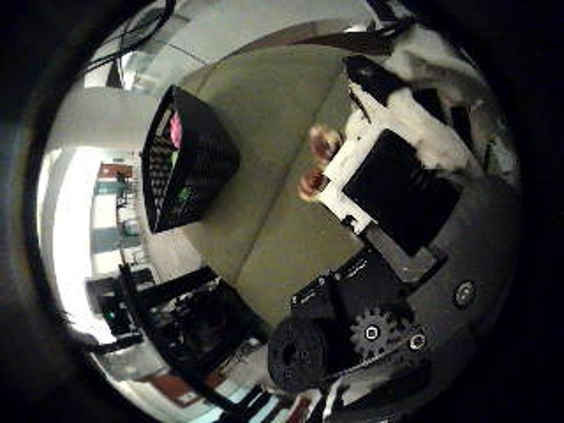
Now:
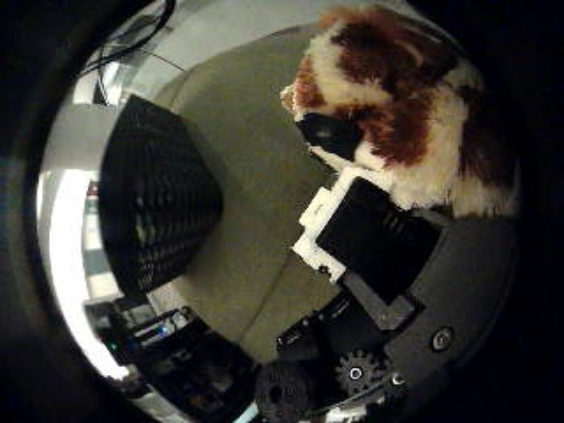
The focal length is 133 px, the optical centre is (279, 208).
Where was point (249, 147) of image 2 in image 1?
[259, 127]
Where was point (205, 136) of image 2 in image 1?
[229, 119]
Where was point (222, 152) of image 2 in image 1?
[242, 130]
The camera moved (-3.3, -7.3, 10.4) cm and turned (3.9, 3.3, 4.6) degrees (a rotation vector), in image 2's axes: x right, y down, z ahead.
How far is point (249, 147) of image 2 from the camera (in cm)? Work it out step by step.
Same point in image 1: (259, 127)
Lens distortion: too large to triangulate
Depth ≈ 17.1 cm
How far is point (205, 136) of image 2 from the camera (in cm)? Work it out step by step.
Same point in image 1: (229, 119)
Lens distortion: too large to triangulate
Depth ≈ 20.7 cm
